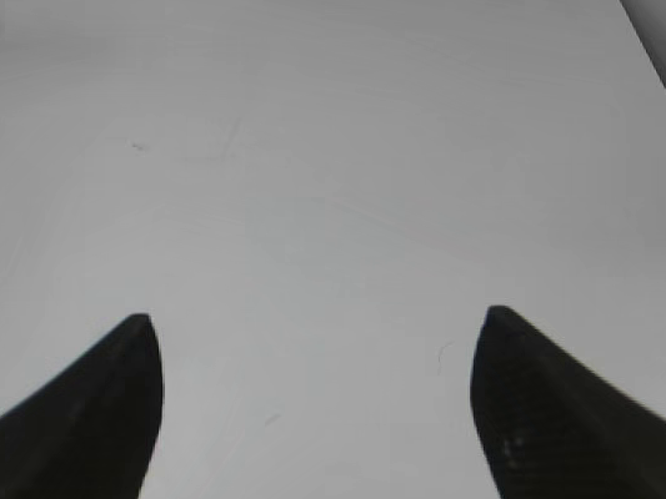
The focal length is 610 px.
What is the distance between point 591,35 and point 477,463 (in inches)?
15.30

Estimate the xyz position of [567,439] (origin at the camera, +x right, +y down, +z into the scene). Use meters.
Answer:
(0.033, 0.026, 0.087)

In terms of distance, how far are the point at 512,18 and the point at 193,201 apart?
13.03 inches

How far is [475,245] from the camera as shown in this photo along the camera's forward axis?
0.396 meters

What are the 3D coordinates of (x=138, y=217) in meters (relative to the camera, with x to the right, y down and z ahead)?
(-0.128, -0.021, 0.402)

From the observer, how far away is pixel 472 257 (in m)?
0.390

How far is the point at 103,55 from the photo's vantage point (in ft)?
1.634

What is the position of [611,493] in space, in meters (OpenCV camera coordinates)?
(0.033, 0.029, 0.075)

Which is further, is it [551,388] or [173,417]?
[173,417]

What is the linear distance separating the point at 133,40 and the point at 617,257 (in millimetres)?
408

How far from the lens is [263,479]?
309 mm

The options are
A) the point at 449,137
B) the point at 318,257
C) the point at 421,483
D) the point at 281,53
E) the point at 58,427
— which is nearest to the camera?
the point at 58,427

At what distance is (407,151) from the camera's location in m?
0.443

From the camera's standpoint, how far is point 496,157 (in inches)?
17.36

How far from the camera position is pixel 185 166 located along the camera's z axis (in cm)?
43.0

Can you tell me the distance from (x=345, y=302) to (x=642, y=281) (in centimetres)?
18.4

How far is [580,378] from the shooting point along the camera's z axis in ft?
0.308

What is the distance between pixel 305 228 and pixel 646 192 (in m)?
0.236

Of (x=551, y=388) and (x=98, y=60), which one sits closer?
(x=551, y=388)

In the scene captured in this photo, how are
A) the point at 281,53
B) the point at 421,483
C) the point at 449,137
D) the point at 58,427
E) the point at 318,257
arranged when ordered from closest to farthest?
the point at 58,427, the point at 421,483, the point at 318,257, the point at 449,137, the point at 281,53

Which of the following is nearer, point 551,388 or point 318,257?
point 551,388

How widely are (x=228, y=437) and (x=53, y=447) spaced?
258 millimetres

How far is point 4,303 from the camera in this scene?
0.363 metres
